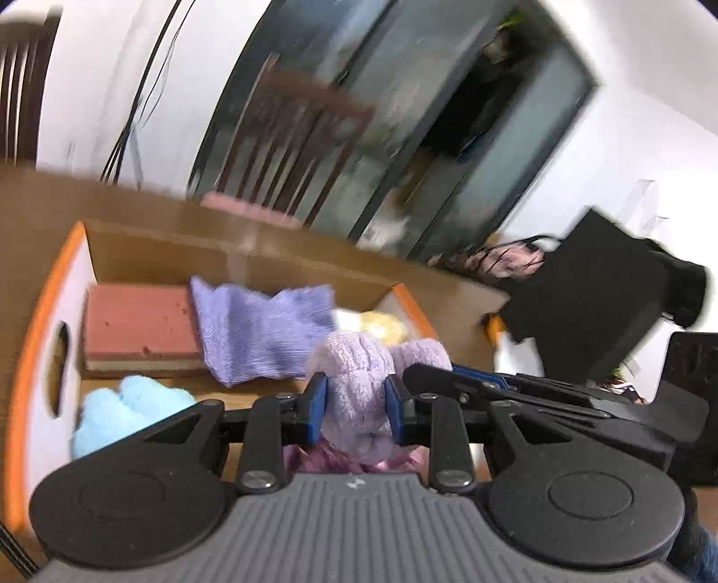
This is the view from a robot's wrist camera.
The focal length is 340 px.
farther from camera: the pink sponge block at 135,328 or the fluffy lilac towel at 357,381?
pink sponge block
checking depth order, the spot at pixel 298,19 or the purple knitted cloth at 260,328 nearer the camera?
purple knitted cloth at 260,328
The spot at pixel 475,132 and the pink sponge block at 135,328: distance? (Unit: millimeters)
2532
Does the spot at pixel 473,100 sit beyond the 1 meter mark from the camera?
yep
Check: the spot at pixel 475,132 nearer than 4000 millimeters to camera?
yep
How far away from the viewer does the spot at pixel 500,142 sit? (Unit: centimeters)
210.8
